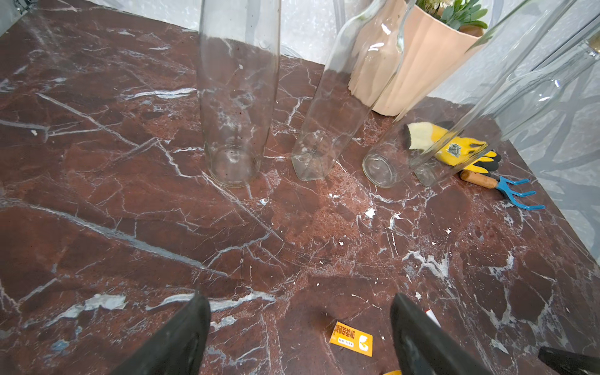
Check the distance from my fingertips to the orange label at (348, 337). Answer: approx 20 cm
